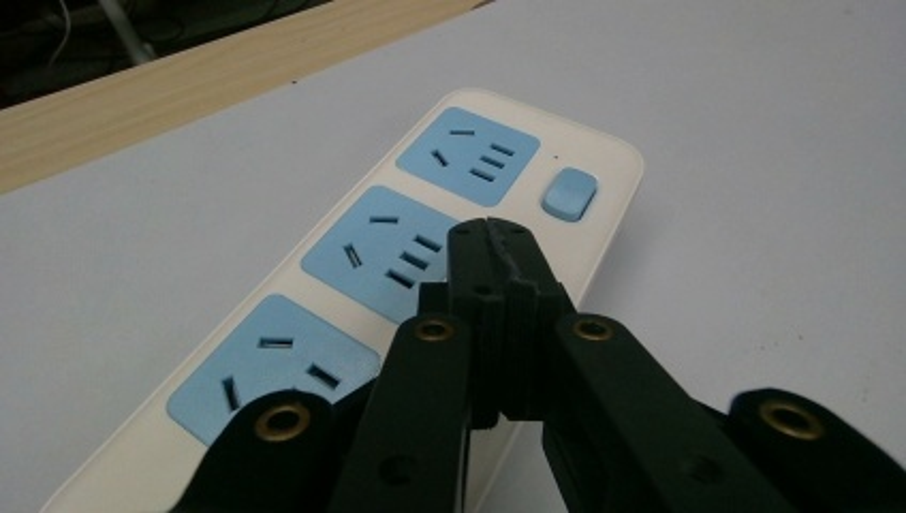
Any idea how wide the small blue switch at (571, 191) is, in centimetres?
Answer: 1.1 cm
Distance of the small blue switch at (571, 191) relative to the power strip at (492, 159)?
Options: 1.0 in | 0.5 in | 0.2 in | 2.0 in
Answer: 1.0 in
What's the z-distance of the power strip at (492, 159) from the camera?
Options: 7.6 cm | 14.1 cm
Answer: 14.1 cm
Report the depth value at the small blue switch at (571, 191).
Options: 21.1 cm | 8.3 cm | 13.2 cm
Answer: 13.2 cm
